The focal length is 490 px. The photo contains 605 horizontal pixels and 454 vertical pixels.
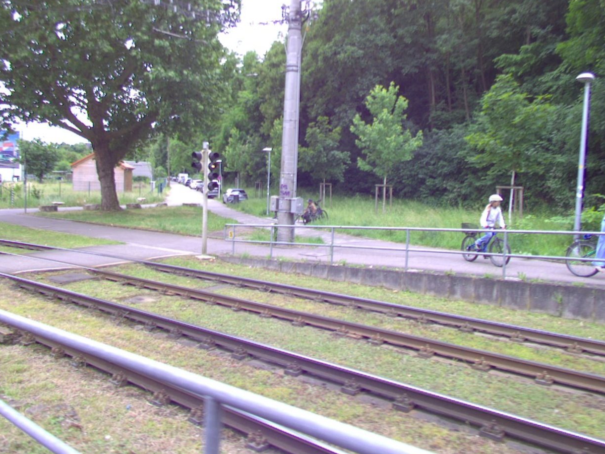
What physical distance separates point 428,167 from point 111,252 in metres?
25.4

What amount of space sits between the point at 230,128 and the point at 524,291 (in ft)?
187

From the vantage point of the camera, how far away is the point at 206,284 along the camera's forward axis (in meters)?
11.0

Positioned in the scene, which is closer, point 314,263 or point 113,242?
point 314,263

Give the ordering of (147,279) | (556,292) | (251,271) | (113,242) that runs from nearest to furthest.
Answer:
(556,292)
(147,279)
(251,271)
(113,242)

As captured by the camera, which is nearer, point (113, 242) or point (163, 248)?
point (163, 248)

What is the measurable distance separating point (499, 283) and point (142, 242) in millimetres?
12518

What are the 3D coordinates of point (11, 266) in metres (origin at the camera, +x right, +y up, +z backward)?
(-6.86, -0.91, -11.45)

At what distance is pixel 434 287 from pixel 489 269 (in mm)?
1208

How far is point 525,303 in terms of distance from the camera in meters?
8.96

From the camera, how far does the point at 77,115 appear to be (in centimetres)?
2674

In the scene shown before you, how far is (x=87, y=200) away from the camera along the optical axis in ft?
133

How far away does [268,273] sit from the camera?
39.6ft

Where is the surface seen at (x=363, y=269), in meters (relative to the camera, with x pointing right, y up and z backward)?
(1.36, -0.92, -11.08)

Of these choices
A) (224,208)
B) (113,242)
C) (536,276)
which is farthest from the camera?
(224,208)

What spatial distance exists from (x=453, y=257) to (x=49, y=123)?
2133cm

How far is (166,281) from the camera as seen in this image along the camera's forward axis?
36.8ft

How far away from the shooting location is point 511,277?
9.29 m

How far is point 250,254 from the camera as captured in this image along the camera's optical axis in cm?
1367

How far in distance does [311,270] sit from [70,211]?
24672 mm

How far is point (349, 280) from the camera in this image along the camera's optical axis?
11294mm

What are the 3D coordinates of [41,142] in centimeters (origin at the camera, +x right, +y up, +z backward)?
(-3937, 1235, -7286)

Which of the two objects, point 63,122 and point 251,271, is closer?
point 251,271
